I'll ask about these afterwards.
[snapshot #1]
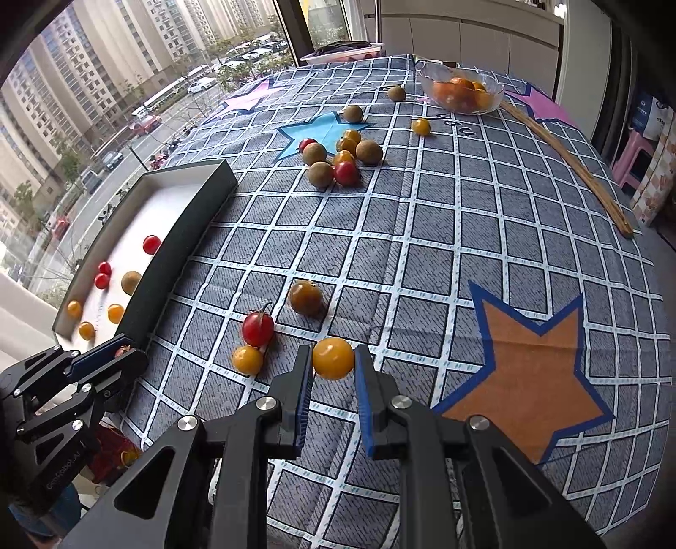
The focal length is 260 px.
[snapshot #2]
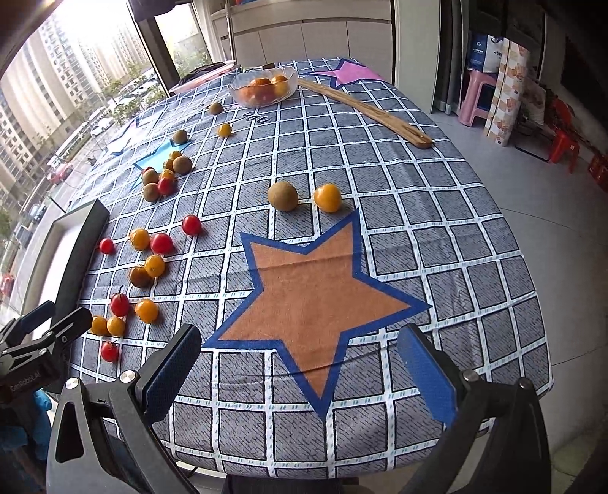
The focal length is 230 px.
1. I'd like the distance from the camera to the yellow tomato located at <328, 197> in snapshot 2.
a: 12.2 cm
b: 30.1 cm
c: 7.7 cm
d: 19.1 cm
d
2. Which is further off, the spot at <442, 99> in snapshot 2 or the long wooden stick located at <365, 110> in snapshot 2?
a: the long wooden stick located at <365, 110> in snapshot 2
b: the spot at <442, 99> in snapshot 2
b
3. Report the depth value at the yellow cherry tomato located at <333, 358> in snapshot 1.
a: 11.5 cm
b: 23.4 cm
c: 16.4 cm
a
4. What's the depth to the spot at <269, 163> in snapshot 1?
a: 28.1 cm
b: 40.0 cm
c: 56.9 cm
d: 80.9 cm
a
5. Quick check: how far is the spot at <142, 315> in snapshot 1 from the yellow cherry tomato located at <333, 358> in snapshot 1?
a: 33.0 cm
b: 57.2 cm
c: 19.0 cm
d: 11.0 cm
c
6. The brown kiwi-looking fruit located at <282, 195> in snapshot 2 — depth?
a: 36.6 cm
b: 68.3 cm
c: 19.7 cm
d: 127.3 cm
c
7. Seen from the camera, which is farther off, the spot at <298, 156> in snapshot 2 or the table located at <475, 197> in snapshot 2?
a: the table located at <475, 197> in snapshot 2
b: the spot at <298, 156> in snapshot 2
b
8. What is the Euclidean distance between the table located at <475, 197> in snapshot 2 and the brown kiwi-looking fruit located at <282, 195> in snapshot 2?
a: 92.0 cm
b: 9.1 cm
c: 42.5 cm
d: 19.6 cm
d
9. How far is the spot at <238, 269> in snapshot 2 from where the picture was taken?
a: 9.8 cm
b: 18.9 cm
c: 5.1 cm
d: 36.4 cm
b
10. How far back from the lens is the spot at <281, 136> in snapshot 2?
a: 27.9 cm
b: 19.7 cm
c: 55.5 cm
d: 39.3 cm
a
